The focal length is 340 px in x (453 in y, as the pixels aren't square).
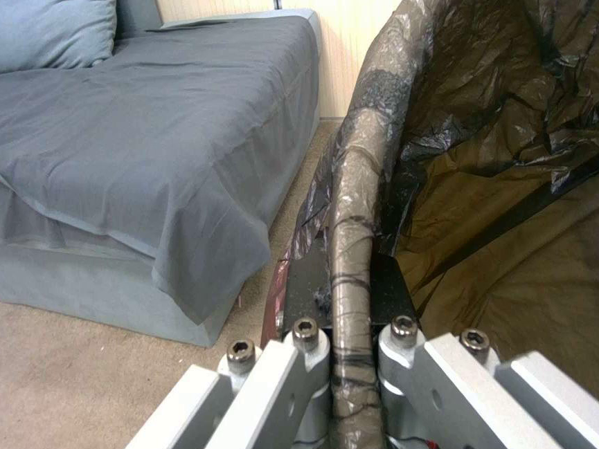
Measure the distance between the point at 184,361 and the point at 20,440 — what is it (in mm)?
267

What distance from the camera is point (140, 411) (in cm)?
57.7

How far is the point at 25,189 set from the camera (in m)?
0.526

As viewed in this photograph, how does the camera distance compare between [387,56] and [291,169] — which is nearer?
[387,56]

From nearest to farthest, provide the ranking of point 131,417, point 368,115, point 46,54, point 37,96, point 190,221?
1. point 368,115
2. point 190,221
3. point 131,417
4. point 37,96
5. point 46,54

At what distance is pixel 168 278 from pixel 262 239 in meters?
0.154

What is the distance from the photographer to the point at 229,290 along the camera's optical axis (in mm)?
549

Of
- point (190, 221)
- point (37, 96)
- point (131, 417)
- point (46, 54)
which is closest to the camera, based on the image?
point (190, 221)

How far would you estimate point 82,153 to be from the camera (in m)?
0.535

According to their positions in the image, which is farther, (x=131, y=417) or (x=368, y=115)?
(x=131, y=417)

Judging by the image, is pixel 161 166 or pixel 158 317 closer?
pixel 161 166

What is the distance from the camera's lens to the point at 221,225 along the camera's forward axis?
0.504m

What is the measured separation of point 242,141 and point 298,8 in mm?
619

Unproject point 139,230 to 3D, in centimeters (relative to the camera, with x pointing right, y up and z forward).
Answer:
(-22.5, -0.7, 48.2)

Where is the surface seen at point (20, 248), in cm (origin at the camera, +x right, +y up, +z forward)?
(-51.9, -3.3, 64.0)

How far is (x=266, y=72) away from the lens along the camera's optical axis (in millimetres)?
700

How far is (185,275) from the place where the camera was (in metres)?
0.483

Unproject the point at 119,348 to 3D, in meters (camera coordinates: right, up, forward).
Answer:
(-0.353, -0.183, 0.671)

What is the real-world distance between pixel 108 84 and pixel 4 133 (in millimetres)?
208

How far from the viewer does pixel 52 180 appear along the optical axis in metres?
0.511

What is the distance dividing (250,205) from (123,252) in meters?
0.203

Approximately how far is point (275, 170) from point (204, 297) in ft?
0.867

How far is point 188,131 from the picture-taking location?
1.758ft
